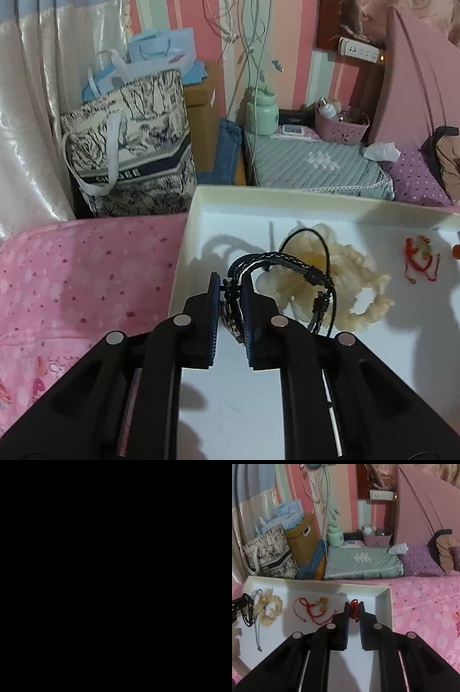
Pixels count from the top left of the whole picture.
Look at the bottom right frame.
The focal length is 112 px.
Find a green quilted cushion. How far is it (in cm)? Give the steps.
Pixel: (362, 562)
Edges: (326, 562), (402, 562)
Apparent span = 402 - 326 = 76 px
True span ~ 45.8 cm
Depth = focal length * true span / apparent span = 112 * 45.8 / 76 = 67.5 cm
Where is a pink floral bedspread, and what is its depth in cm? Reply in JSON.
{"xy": [443, 601], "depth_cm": 15.9}
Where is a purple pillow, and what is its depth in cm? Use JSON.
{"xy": [422, 562], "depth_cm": 55.3}
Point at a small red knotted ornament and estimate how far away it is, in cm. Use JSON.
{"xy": [354, 611], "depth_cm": 11.4}
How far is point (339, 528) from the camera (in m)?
0.69
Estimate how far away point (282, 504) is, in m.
0.51
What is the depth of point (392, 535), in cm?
68.6
